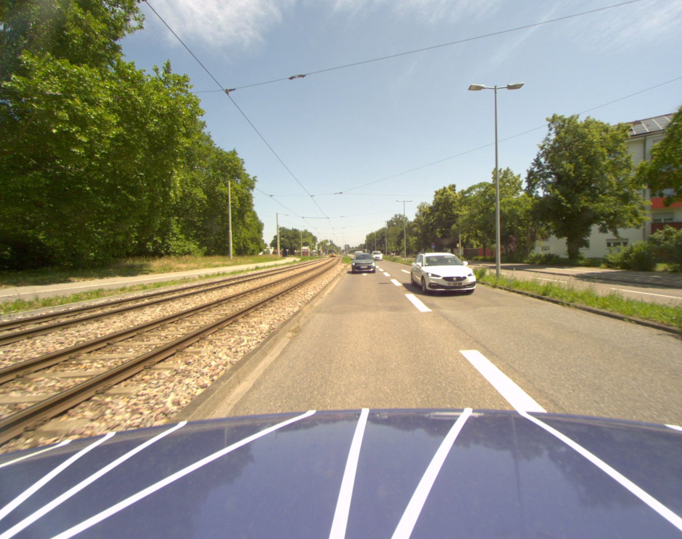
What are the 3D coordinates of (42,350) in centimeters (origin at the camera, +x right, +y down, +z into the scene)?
(-494, 133, 559)

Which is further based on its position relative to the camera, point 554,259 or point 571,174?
point 554,259

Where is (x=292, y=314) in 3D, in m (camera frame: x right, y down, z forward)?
(-1.24, 1.15, 8.16)

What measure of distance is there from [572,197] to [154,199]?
3364 centimetres

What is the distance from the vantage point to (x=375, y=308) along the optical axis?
9.00 m

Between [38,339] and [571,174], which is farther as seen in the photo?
[571,174]

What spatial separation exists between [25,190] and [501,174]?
140 feet

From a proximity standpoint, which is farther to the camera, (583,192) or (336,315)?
(583,192)

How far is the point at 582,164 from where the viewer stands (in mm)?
21980

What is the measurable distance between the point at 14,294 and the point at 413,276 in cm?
1480

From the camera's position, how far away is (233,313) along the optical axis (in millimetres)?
8645

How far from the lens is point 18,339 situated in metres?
6.69

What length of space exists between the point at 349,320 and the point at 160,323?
174 inches

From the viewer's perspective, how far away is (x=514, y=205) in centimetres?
3361

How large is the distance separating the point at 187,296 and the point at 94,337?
20.8ft

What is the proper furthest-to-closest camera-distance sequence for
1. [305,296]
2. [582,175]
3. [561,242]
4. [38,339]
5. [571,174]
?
[561,242] > [571,174] > [582,175] > [305,296] > [38,339]

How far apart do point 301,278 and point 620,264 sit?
21.7 meters

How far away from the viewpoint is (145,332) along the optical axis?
6.35 m

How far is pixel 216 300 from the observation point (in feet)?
35.5

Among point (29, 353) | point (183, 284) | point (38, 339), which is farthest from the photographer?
point (183, 284)

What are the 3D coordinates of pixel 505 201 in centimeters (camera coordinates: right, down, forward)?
(1960, -808, 3427)

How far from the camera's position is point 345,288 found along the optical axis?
1451 cm

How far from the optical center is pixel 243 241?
7684 cm
